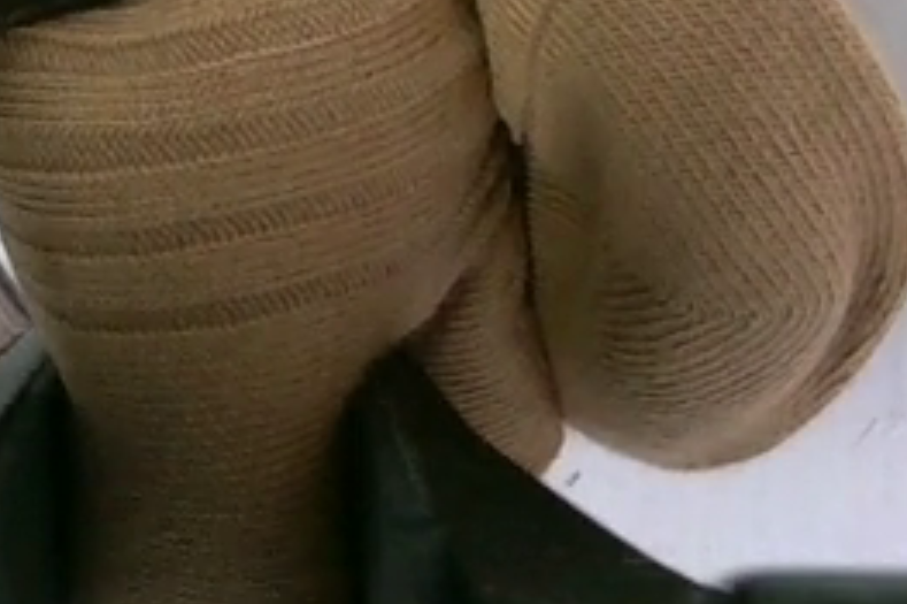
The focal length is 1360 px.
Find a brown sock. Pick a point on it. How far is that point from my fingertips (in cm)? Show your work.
Where the fingertips would meet: pixel (217, 345), depth: about 14.9 cm
Brown sock: pixel (487, 77), depth: about 11.5 cm
Forward = object depth - fingertip depth = 11.5 - 14.9 = -3.4 cm
Right of the fingertips: about 2.4 cm
Down from the fingertips: about -2.7 cm
Total distance = sqrt(forward^2 + right^2 + down^2) = sqrt((-3.4)^2 + 2.4^2 + (-2.7)^2) = 5.0 cm
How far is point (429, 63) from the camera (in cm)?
11.0
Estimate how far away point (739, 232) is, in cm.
10.6
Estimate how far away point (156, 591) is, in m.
0.123
